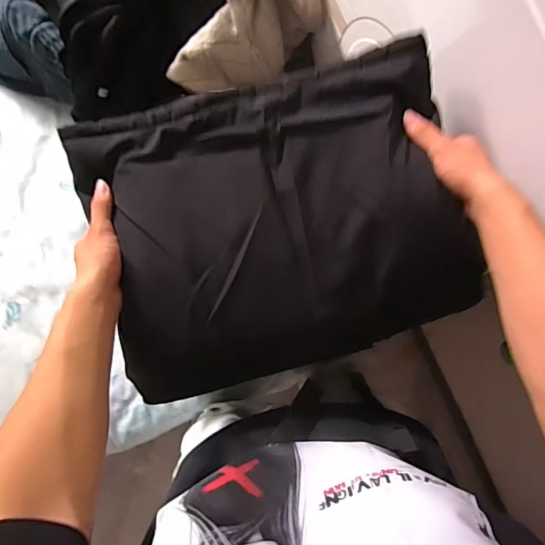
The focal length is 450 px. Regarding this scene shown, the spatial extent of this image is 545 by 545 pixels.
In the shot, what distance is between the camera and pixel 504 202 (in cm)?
42.1

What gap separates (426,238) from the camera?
0.487 m

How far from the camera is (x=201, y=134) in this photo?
0.510 metres

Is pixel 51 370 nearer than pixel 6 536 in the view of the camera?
No

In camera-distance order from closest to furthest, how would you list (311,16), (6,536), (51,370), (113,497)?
(6,536) < (51,370) < (311,16) < (113,497)

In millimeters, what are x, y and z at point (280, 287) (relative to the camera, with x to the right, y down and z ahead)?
(9, 17, 500)

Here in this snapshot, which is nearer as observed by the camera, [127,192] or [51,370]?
[51,370]

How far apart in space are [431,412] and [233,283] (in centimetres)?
102.6

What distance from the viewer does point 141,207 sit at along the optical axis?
50.9 centimetres

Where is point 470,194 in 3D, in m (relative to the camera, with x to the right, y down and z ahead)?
(0.199, -0.078, 0.452)

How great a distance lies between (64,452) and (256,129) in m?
0.359

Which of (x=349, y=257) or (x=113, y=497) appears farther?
(x=113, y=497)

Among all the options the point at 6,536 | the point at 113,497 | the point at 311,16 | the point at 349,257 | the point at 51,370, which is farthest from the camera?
the point at 113,497

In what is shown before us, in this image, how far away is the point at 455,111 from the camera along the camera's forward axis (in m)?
0.578

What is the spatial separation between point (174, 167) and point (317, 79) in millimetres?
184

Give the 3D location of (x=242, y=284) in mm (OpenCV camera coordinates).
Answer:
(-33, 14, 494)

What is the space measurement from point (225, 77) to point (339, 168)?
0.487 m

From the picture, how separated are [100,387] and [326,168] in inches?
12.41

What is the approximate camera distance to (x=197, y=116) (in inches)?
20.16

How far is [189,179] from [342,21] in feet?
1.383

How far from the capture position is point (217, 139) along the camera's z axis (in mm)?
508

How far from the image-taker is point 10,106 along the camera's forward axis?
99.1cm

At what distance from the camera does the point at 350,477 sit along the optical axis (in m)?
0.332
